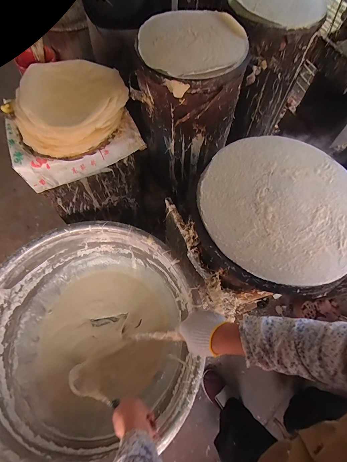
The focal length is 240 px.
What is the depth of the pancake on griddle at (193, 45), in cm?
78.1
